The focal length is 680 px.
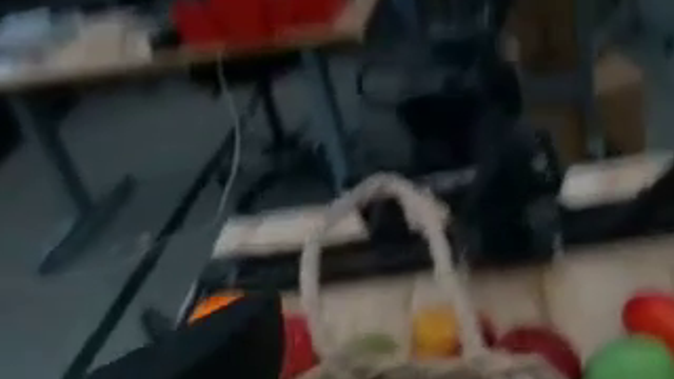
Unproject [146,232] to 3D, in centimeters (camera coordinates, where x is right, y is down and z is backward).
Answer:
(-83.7, 19.9, -328.8)

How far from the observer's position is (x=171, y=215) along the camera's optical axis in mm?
3375

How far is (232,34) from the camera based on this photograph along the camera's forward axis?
256.4 cm

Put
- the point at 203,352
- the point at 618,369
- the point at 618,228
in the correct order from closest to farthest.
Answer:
the point at 203,352 → the point at 618,369 → the point at 618,228

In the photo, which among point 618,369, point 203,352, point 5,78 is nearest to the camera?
point 203,352

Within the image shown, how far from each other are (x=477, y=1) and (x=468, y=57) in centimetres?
26.0

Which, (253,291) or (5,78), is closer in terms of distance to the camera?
(253,291)

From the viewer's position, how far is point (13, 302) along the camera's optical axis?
302.3 cm

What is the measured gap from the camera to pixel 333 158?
9.748 feet

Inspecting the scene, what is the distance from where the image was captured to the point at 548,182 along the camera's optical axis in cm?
53.0

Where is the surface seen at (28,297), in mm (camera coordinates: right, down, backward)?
(-1227, 445, -3029)

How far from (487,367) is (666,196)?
503 millimetres

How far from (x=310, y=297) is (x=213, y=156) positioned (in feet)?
11.52

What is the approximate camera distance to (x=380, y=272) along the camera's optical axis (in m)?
0.84

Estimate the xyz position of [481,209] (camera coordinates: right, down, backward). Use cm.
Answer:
(11.1, 1.5, -51.7)

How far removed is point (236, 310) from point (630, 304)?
1.914 ft

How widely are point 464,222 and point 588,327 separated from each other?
0.25 m

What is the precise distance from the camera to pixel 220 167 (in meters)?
3.71

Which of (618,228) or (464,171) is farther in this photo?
(618,228)

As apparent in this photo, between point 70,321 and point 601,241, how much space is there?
7.973ft

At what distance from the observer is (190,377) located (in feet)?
0.26

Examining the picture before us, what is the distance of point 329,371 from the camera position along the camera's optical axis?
1.343 ft

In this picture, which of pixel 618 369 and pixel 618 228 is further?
pixel 618 228
